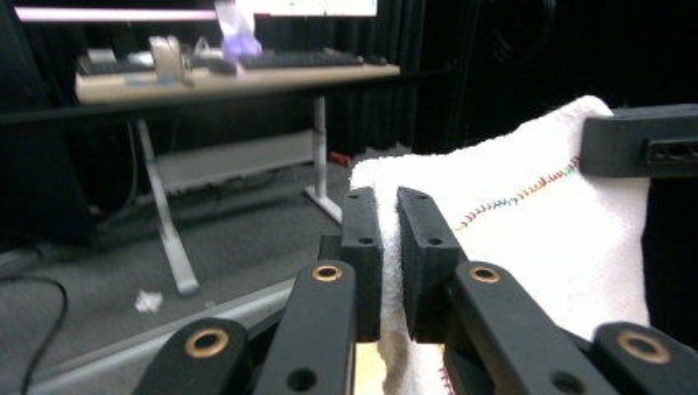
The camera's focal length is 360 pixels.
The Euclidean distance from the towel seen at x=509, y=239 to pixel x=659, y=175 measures 7.1 cm.
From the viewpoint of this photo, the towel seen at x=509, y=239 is 12.0 cm away.
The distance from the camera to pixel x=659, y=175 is 13.6 cm.
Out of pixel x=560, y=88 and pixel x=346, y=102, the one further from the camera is pixel x=346, y=102.
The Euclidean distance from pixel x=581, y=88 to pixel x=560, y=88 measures 6.8 cm.
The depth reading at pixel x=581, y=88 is 110.2 cm.
